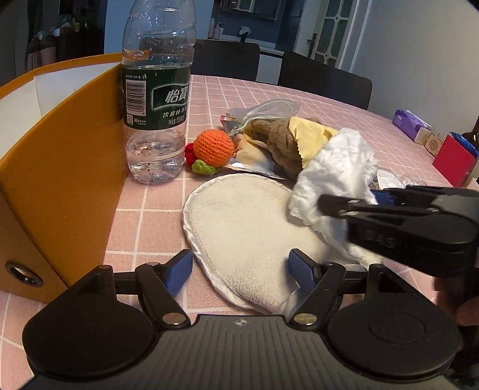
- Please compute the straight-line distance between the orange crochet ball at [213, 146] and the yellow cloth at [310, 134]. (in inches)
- Roughly 4.3 inches
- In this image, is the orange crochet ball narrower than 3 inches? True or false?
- True
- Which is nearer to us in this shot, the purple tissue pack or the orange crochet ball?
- The orange crochet ball
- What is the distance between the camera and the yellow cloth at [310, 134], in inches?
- Roughly 9.3 inches
